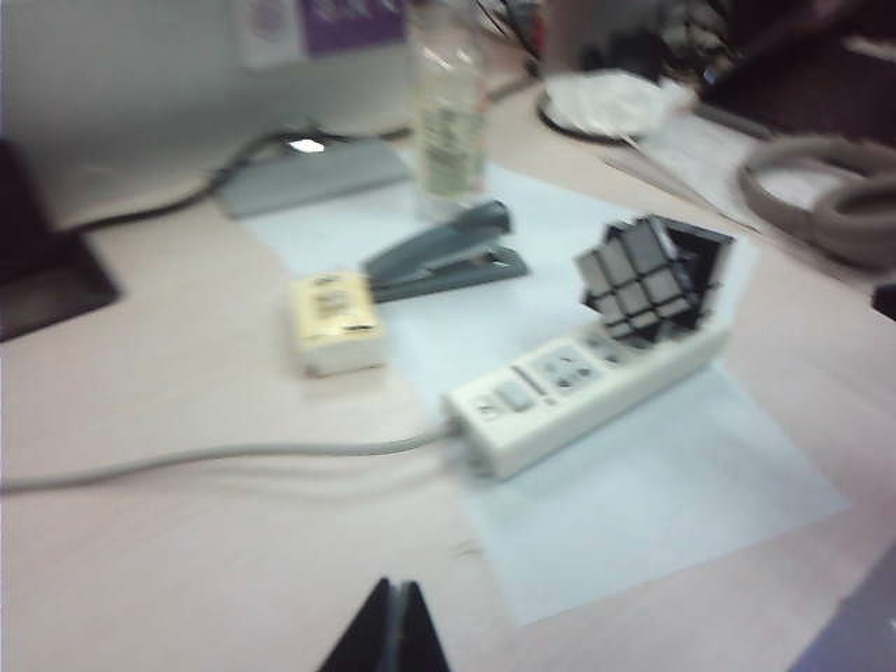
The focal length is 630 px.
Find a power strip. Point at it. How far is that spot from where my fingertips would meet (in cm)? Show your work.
Where the fingertips would meet: at (397, 592), depth ≈ 9.5 cm
Power strip: at (521, 412), depth ≈ 36.3 cm
Ahead = object depth - fingertip depth = 36.3 - 9.5 = 26.8 cm
Right of the fingertips ≈ 4.4 cm
Down from the fingertips ≈ 0.5 cm
Straight-line distance = √(ahead² + right² + down²) = √(26.8² + 4.4² + 0.5²) = 27.2 cm
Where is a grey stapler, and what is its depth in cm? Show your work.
Location: (455, 255)
Opposite edges: (371, 282), (495, 242)
Apparent span = √((495 - 371)² + (282 - 242)²) = 130 px
Actual span ≈ 10.0 cm
Depth = focal length × actual span / apparent span = 630 × 10.0 / 130 = 48.5 cm
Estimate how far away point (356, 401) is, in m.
0.411
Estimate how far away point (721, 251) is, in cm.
38.2
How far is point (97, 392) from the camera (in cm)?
40.8
